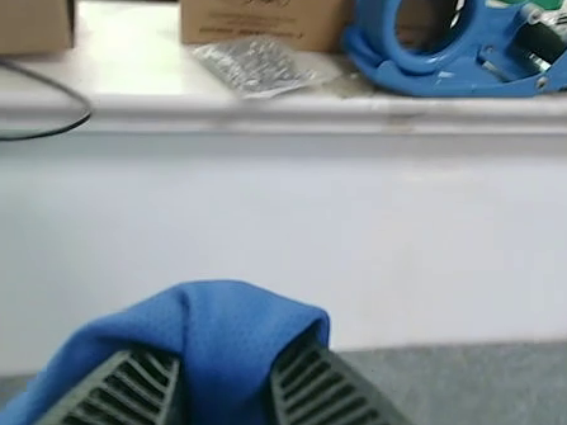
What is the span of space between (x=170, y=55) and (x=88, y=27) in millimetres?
80

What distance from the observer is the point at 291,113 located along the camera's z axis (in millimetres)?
377

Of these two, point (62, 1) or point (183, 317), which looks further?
point (62, 1)

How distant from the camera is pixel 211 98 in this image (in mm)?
358

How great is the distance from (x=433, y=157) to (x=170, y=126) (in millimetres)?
191

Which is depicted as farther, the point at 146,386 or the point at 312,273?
the point at 312,273

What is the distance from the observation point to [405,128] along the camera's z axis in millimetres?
401

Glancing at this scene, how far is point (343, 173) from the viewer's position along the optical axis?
41.6cm

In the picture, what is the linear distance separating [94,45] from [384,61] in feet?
0.656

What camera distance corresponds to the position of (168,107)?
35.5 centimetres

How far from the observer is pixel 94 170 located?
0.390 metres

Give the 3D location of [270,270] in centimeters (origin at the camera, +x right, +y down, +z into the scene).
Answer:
(-1.0, 4.7, 45.9)

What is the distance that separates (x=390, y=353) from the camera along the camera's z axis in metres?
0.530

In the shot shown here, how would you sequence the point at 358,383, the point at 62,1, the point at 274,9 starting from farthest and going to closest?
the point at 274,9 > the point at 62,1 > the point at 358,383

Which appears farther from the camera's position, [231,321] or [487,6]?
[487,6]

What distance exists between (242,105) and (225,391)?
0.889 ft

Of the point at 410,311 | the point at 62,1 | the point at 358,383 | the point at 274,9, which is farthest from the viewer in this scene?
the point at 410,311

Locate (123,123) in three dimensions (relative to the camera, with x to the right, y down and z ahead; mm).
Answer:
(-100, -56, 361)

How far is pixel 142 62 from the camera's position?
0.383 metres

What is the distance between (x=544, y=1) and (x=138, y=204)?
36.3 cm

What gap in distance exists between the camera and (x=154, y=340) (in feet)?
0.370

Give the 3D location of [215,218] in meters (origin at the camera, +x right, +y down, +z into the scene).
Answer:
(-0.051, 0.005, 0.424)

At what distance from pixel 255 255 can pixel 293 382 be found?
34.4cm
